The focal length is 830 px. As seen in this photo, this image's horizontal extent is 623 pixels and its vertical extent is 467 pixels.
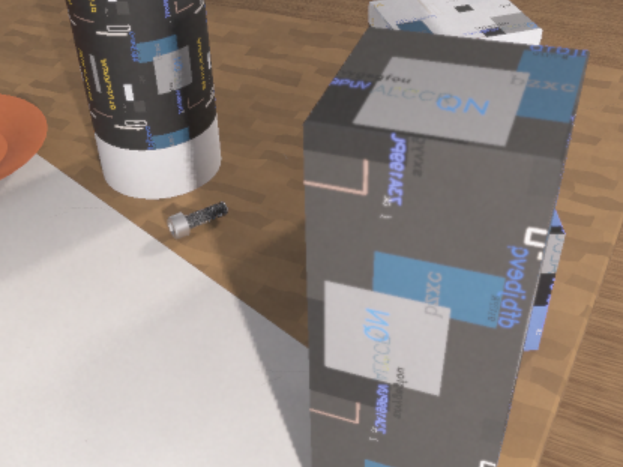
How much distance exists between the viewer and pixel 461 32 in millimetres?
467

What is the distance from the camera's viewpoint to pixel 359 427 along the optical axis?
0.344m

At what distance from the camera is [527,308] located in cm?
27.6

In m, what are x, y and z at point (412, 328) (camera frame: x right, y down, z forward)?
(0.036, 0.034, 0.299)

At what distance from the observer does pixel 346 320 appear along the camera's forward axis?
1.012 feet

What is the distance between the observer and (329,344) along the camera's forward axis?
0.320m

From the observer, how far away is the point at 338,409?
34.2 cm

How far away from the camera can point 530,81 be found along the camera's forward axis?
27.6 centimetres

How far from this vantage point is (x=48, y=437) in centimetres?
41.5

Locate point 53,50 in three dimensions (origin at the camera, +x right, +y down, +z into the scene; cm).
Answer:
(-24.1, -17.1, 76.6)

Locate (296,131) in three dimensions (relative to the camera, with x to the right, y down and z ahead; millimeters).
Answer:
(-12, -78, 643)

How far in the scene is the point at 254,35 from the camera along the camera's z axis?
77.5cm

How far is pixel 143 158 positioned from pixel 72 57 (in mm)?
247
